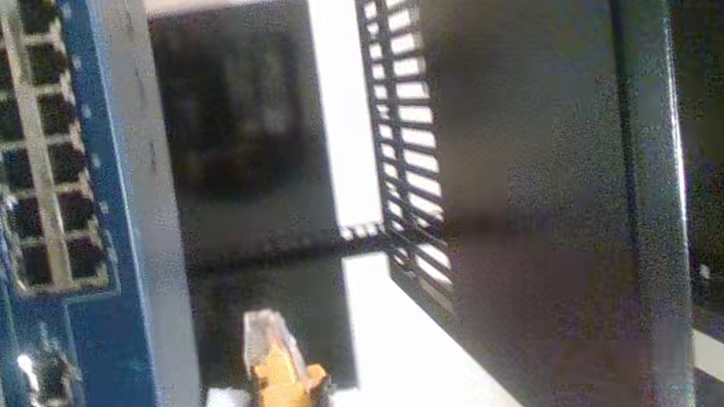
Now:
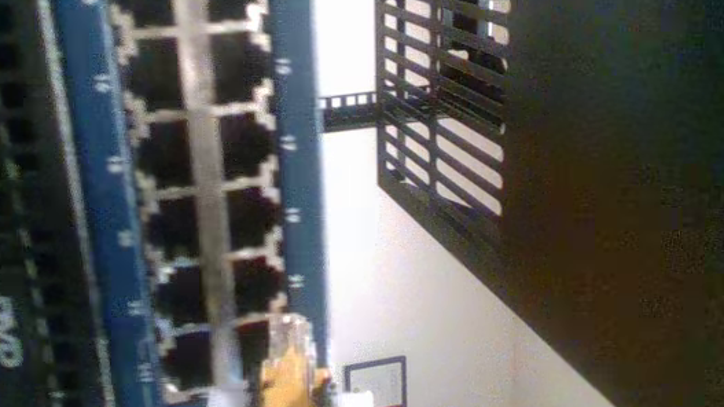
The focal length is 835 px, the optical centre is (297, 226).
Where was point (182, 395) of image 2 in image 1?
[28, 291]
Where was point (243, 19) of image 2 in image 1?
[47, 35]
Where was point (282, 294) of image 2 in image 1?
[94, 219]
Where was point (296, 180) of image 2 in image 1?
[94, 139]
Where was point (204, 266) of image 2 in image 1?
[36, 197]
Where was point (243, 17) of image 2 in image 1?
[47, 33]
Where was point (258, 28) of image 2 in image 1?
[57, 40]
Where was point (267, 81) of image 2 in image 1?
[67, 73]
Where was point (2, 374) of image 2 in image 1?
out of view
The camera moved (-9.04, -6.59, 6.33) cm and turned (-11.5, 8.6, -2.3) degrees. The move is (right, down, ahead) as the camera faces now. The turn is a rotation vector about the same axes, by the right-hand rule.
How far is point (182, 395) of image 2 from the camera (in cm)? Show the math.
Same point in image 1: (28, 291)
Lens distortion: small
Without the rotation = (28, 291) rotated by (11.5, -8.6, 2.3) degrees = (-120, 107)
Disparity in x = -120 - 182 = -302 px
Pixels from centre = -120 - 297 = -417 px
Depth = (focal length * move right - pixels from centre * move ahead) / disparity = (835 * (-9.04) - (-417) * 6.33) / (-302) = (-7548.4 - (-2639.61)) / (-302) = -4908.79 / (-302) = 16.3 cm
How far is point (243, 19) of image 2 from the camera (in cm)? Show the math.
Same point in image 1: (47, 35)
Lens distortion: small
Without the rotation = (47, 35) rotated by (11.5, -8.6, 2.3) degrees = (-110, -186)
Disparity in x = -110 - 243 = -353 px
Pixels from centre = -110 - 297 = -407 px
Depth = (focal length * move right - pixels from centre * move ahead) / disparity = (835 * (-9.04) - (-407) * 6.33) / (-353) = (-7548.4 - (-2576.31)) / (-353) = -4972.09 / (-353) = 14.1 cm
